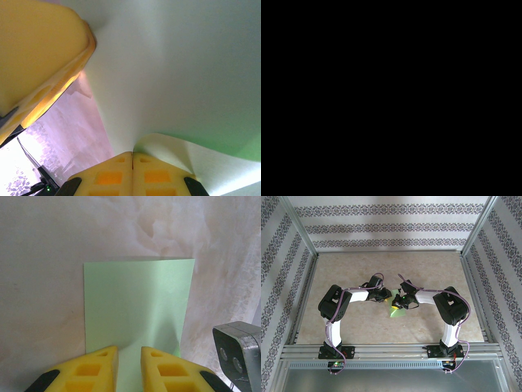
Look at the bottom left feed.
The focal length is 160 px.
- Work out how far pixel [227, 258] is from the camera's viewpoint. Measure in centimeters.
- 18.5 centimeters
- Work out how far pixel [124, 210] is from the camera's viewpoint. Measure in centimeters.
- 7.3 centimeters
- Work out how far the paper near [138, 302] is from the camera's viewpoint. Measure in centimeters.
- 9.7 centimeters
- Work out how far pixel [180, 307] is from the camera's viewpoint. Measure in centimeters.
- 13.5 centimeters
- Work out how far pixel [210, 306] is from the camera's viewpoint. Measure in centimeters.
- 18.8 centimeters
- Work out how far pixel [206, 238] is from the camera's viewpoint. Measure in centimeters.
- 13.6 centimeters
